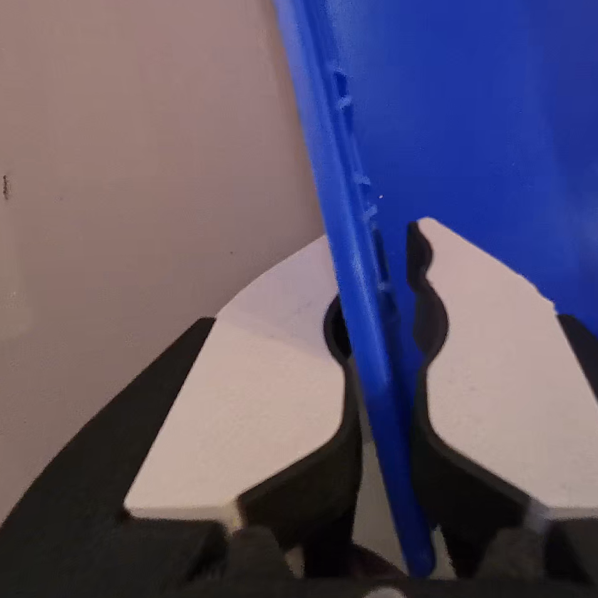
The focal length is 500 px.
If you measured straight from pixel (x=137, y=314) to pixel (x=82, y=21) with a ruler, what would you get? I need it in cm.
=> ~10.1 cm
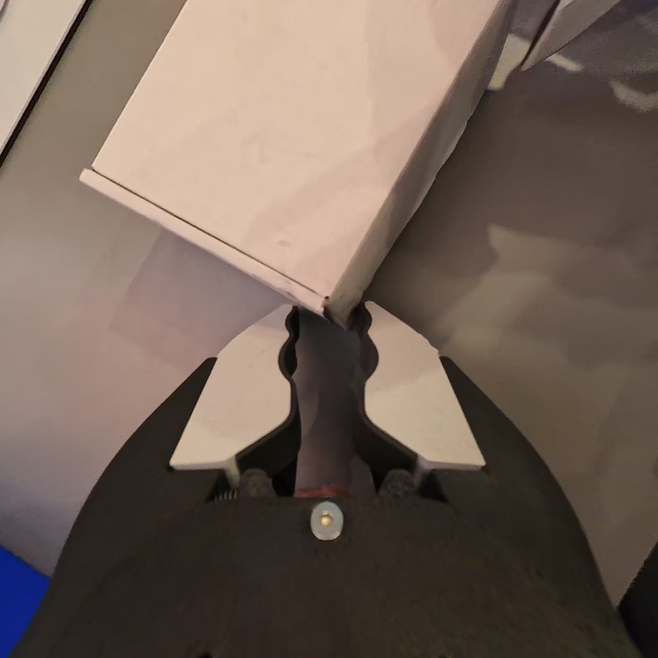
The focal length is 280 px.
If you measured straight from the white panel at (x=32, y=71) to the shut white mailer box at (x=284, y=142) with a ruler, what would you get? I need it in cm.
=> ~19.9 cm
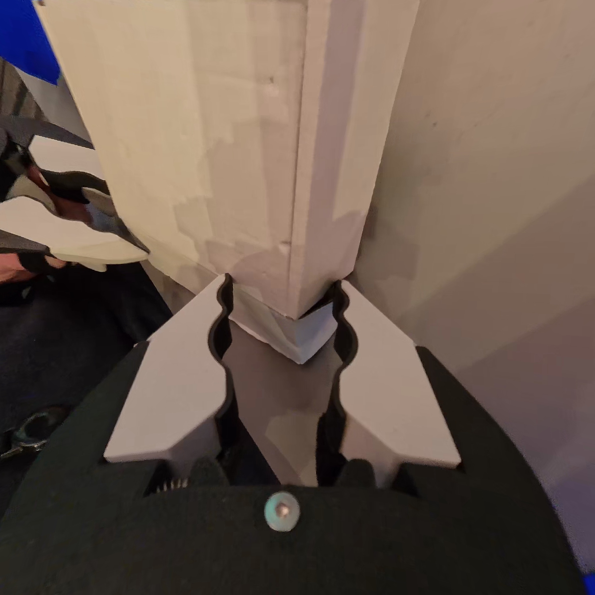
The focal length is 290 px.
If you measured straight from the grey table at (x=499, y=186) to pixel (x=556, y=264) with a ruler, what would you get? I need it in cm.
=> ~3.9 cm
